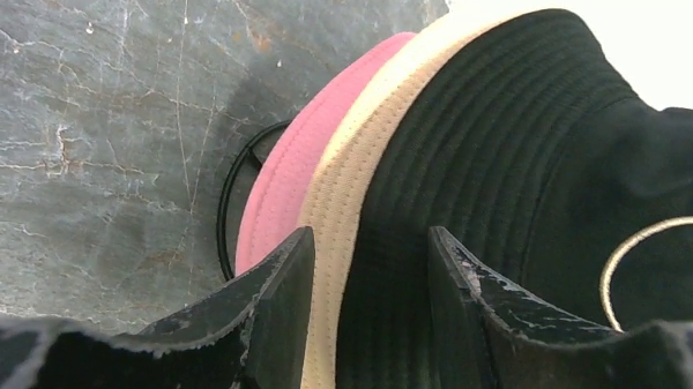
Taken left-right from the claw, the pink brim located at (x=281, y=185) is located 3.4 centimeters left.
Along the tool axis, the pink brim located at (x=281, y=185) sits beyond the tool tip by 2.9 centimeters.
